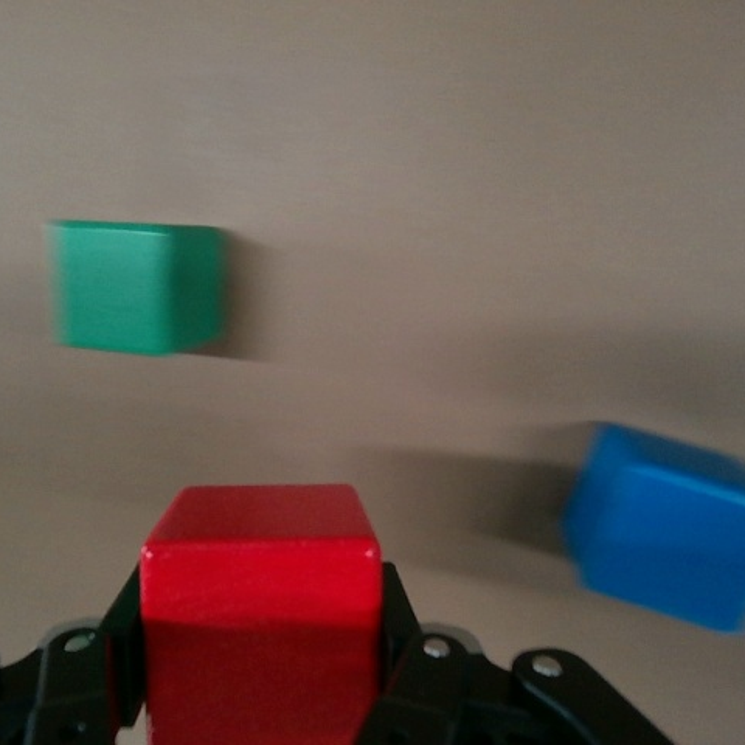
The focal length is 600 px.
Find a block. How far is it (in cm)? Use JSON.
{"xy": [263, 575], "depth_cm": 13.0}
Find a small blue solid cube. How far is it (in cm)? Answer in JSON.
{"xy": [675, 531], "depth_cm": 19.4}
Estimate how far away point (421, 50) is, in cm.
22.8
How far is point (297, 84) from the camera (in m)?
0.243
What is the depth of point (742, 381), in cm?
22.2
